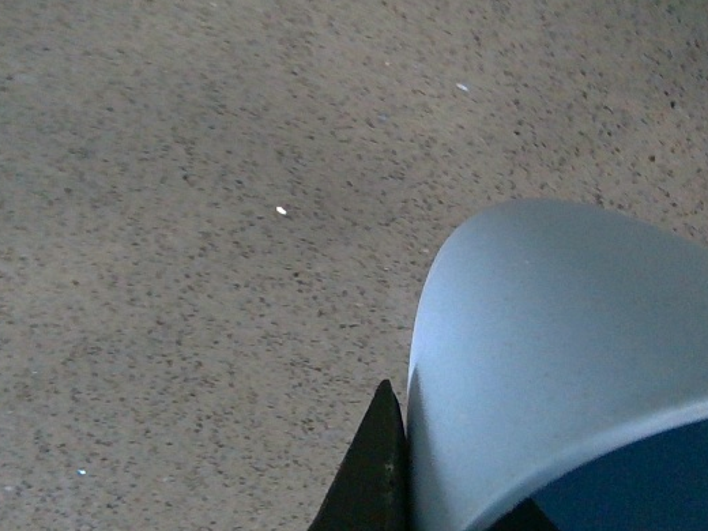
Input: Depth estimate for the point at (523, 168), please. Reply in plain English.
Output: That's 25.6 centimetres.
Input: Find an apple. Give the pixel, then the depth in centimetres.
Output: I'd need a view that shows the apple, and this one doesn't.
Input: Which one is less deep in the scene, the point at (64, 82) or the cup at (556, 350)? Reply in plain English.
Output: The cup at (556, 350), by the look of it.
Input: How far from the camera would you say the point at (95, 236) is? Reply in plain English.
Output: Around 26.3 centimetres.
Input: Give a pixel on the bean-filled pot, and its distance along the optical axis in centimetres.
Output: I can't find the bean-filled pot in this picture.
